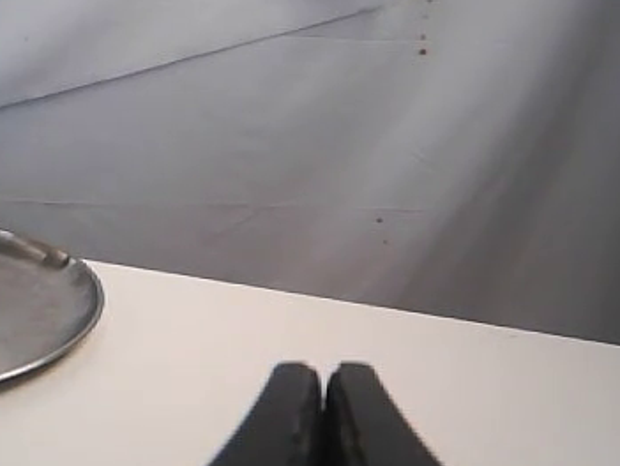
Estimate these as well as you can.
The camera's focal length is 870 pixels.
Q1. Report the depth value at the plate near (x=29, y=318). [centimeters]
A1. approx. 62 centimeters

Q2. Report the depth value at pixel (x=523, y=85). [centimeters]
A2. approx. 122 centimeters

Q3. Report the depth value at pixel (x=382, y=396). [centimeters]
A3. approx. 11 centimeters

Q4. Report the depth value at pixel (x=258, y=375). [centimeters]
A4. approx. 59 centimeters

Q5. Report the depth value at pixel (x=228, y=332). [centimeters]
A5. approx. 64 centimeters

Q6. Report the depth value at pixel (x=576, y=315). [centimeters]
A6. approx. 135 centimeters

